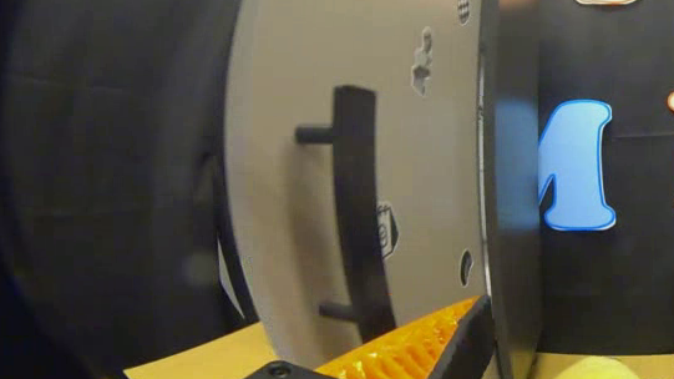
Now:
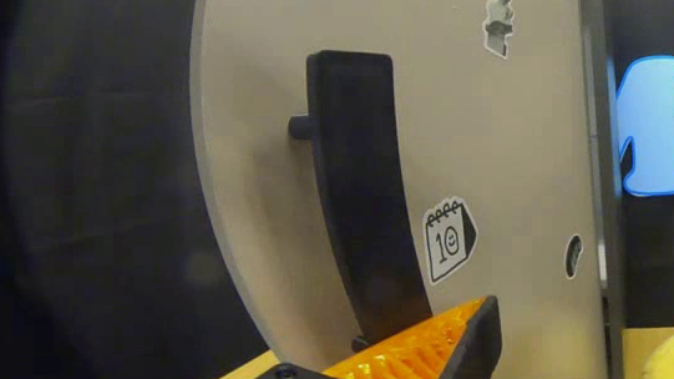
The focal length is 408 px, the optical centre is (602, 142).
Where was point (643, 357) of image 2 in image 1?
[549, 376]
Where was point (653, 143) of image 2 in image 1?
[573, 182]
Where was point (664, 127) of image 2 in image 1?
[585, 167]
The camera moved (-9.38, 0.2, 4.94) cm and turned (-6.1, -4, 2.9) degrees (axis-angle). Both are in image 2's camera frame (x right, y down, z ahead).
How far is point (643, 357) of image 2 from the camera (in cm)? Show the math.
Same point in image 1: (549, 376)
Lens distortion: too large to triangulate
Depth ~ 65.1 cm
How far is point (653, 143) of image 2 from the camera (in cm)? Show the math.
Same point in image 1: (573, 182)
Lens distortion: small
With the camera's turn undone = (573, 182) rotated by (6.1, 4, -2.9) degrees = (603, 139)
Parallax in x = 603 - 653 = -50 px
Pixels from centre = 603 - 602 = 1 px
Depth = (focal length * move right - pixels from centre * move ahead) / parallax = (408 * (-9.38) - 1 * 4.94) / (-50) = (-3827.04 - 4.94) / (-50) = -3831.98 / (-50) = 76.6 cm
